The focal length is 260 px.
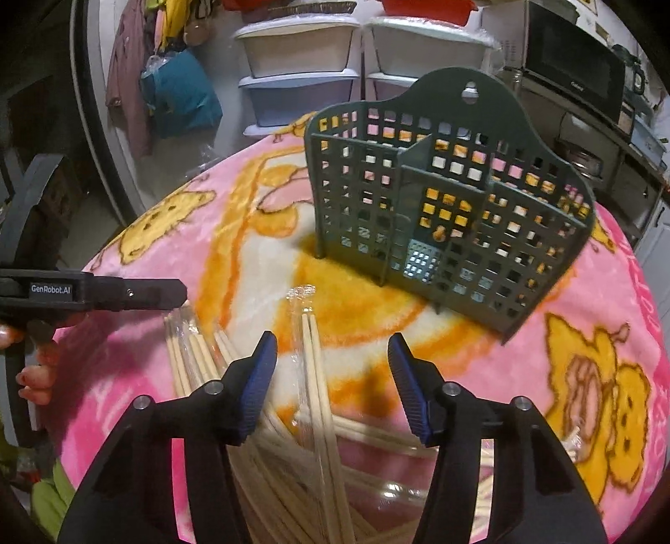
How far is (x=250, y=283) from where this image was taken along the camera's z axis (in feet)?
0.67

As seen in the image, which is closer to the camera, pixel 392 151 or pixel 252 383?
pixel 252 383

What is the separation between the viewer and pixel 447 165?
6.76 inches

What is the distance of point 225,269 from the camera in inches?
8.52

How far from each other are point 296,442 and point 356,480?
0.130 feet

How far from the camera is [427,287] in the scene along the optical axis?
0.582ft

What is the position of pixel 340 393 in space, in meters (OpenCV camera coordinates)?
(0.005, 0.071, 0.143)

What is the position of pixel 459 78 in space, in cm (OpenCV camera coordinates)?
(8.9, -13.8, 12.3)

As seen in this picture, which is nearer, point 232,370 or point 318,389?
point 232,370

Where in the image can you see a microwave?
[574, 75]

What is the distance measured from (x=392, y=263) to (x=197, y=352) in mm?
153

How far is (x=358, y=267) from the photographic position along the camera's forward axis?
20.7cm

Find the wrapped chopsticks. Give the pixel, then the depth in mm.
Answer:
(314, 368), 153 mm

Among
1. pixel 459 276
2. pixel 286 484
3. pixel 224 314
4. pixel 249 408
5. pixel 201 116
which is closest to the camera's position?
pixel 249 408

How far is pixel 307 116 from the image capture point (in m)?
0.53

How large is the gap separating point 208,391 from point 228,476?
3.5 centimetres

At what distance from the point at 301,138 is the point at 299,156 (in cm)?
11.3

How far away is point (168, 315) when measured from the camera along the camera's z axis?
18.0 cm

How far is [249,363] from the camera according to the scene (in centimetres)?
9.4

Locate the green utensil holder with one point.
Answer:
(444, 201)
